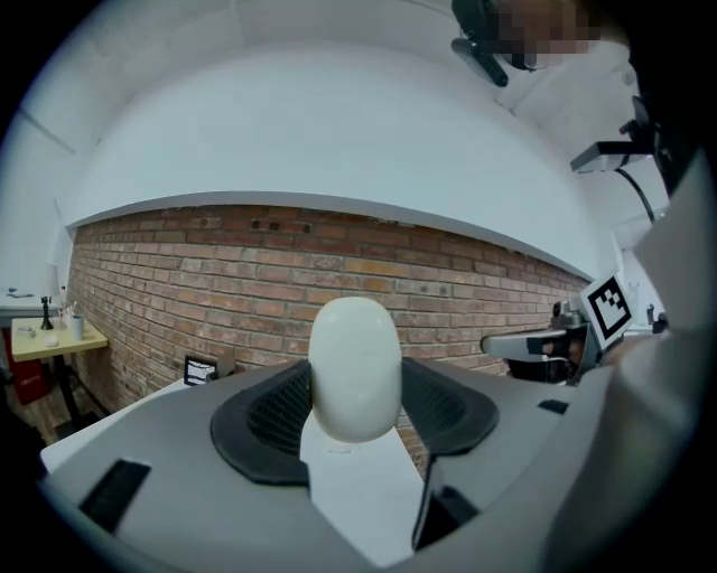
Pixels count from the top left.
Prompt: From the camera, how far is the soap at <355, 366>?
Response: 8.9cm

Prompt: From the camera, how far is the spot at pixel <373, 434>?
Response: 7.8cm

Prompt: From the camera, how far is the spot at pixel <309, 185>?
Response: 42.6cm

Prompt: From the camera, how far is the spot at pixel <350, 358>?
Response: 9.0cm

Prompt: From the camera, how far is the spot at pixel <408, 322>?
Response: 58.1cm

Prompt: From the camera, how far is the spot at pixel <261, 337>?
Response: 50.3cm

